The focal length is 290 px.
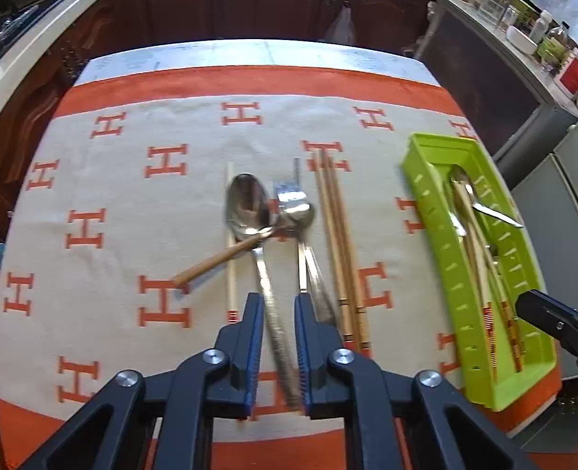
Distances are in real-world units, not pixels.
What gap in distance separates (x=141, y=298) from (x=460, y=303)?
0.939ft

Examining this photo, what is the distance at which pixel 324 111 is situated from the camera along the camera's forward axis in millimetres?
342

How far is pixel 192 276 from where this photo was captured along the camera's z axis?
216 mm

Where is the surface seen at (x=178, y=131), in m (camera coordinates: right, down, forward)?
(-0.126, -0.118, 0.297)

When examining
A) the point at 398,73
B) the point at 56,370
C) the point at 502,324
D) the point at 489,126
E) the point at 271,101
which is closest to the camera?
the point at 56,370

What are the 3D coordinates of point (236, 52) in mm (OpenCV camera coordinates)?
(-83, -293, 390)

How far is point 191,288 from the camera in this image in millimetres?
226

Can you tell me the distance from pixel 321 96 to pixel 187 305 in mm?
307

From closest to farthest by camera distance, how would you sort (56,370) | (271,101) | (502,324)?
(56,370) < (502,324) < (271,101)

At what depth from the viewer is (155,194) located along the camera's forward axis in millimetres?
259

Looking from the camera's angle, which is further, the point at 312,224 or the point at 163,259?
the point at 312,224

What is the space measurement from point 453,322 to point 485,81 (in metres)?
0.78

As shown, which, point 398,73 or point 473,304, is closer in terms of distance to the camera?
point 473,304

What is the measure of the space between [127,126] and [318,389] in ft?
1.14

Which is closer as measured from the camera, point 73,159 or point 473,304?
point 473,304

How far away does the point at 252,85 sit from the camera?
1.141 feet

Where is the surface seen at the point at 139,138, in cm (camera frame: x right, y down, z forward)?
(-17.2, -11.0, 28.6)

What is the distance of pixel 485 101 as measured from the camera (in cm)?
63.8

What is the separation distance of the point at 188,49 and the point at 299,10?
1.970 ft

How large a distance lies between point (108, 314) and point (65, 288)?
0.06 metres

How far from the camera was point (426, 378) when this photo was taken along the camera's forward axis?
0.220ft

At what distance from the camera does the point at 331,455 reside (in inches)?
7.06

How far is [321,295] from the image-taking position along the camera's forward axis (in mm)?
238
